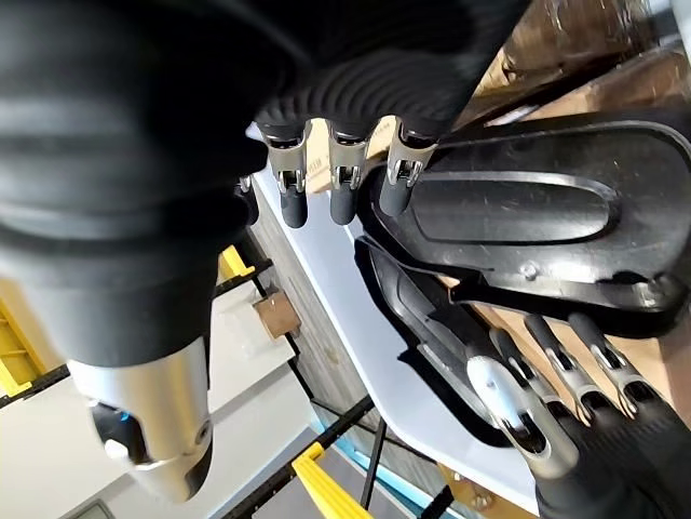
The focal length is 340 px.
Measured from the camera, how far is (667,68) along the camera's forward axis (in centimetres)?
23.5

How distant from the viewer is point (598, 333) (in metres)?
0.203

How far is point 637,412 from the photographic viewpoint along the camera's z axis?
6.10 inches

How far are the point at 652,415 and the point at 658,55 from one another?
0.258 m

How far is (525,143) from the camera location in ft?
0.808

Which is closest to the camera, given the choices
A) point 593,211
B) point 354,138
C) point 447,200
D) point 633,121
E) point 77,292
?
point 77,292

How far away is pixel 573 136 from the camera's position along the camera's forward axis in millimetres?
218

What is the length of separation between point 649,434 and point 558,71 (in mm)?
236

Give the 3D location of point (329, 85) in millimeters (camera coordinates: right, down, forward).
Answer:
(0, -39, 70)

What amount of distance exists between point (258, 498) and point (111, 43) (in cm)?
94.2

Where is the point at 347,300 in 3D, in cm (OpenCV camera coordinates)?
(2.5, 3.4, 47.3)

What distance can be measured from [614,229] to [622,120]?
3.02 inches

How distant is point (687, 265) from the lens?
20.4 centimetres

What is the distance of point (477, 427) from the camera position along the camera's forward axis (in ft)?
1.219

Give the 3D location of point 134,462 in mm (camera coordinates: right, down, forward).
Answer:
(-39, 37, 68)

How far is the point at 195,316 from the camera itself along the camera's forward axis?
62 mm

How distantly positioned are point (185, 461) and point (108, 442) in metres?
0.016

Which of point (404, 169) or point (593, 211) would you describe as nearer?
point (404, 169)

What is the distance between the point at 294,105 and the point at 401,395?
1.463 ft

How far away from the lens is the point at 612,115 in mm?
190

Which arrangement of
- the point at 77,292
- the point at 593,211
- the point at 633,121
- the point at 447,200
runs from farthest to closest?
the point at 447,200, the point at 593,211, the point at 633,121, the point at 77,292

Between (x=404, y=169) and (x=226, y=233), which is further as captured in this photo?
(x=404, y=169)

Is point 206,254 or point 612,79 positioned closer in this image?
point 206,254
